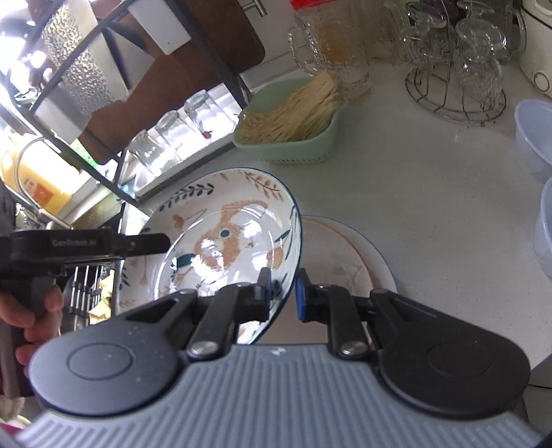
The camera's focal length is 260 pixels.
Q: Give me the depth of the spot at pixel x=467, y=294. Tell me briefly.
A: Maybe 0.175 m.
Q: Find the distance between the spot at pixel x=441, y=207 and the camera. Tell me briefly.
A: Around 0.224 m.
Q: From the camera, how far is the spot at pixel x=66, y=211? Tell me briefly.
A: Estimated at 0.621 m.
Q: Compute the norm of the vector from the spot at pixel x=441, y=207 to the spot at pixel x=377, y=276. Tell me briefly.
A: It comes to 0.111 m.
Q: How far does the spot at pixel x=467, y=294 sit from the spot at pixel x=66, y=211? Tell me briefly.
A: Straight line: 0.983 m.
Q: How far back from the lens is the spot at pixel x=157, y=146? Tell me briefly.
A: 0.431 m.
Q: Any idea how far the spot at pixel x=225, y=66 is from the spot at pixel x=91, y=192? Tell me briefly.
A: Best guess: 0.601 m.
